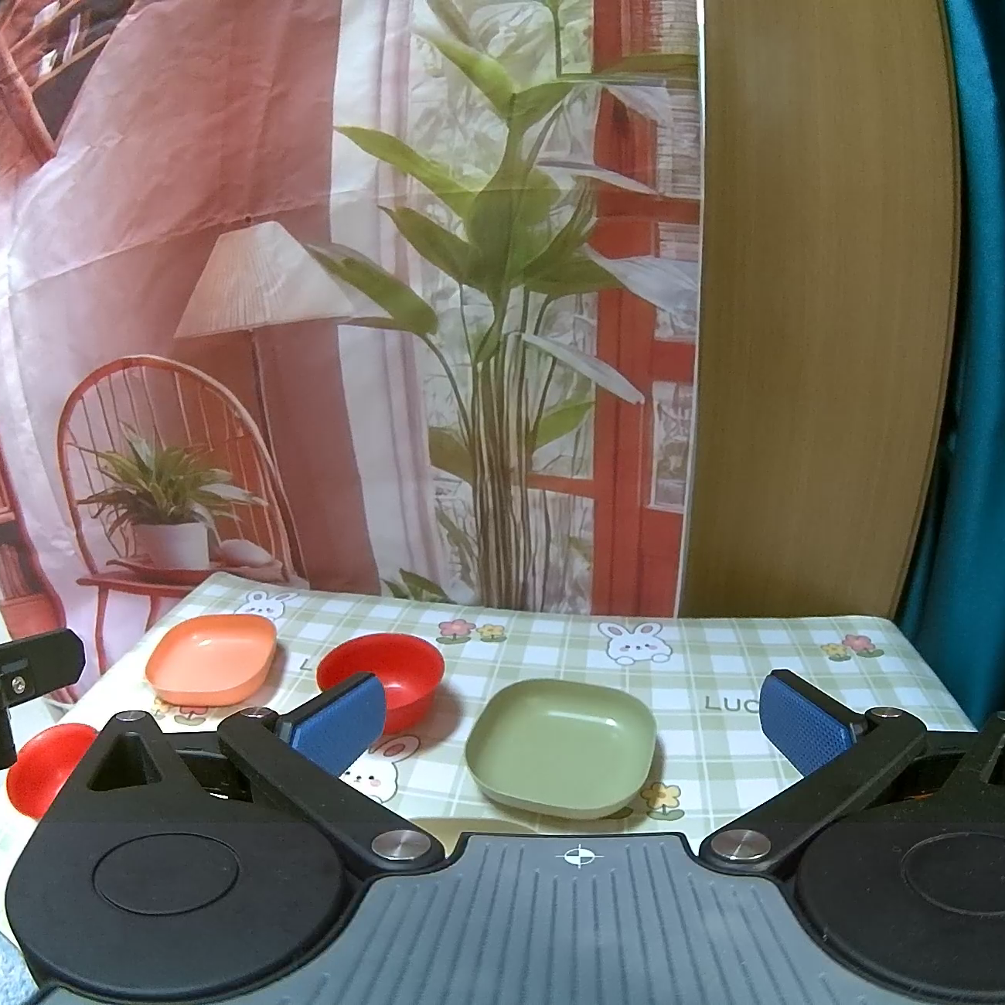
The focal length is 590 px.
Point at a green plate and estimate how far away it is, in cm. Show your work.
Pixel: (558, 748)
Endpoints: (471, 731), (650, 764)
Apparent size = sqrt((650 - 471)^2 + (764 - 731)^2) = 182 px
Physical size ≈ 15.4 cm
Distance = focal length * physical size / apparent size = 590 * 15.4 / 182 = 49.9 cm
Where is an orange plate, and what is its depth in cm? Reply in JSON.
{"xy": [210, 661], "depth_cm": 55.3}
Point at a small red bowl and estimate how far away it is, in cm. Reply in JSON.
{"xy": [407, 664], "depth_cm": 54.0}
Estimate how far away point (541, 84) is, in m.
0.464
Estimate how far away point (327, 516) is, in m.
0.718
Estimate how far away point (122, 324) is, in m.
0.555
